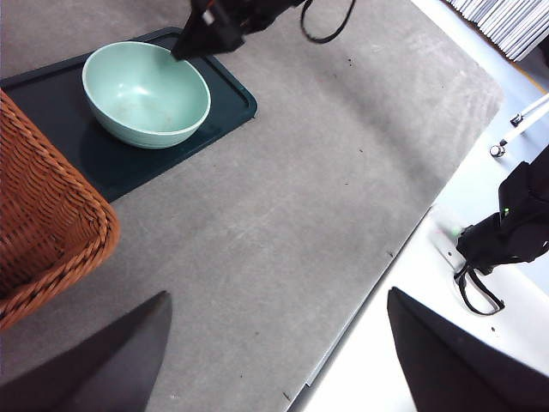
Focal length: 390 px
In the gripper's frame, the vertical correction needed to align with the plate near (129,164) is 2.8 cm down.
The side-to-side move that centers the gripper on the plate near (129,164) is 15.5 cm to the left.
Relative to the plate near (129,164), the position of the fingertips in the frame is lower.
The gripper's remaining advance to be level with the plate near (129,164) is 28.4 cm.
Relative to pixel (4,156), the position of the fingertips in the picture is lower.
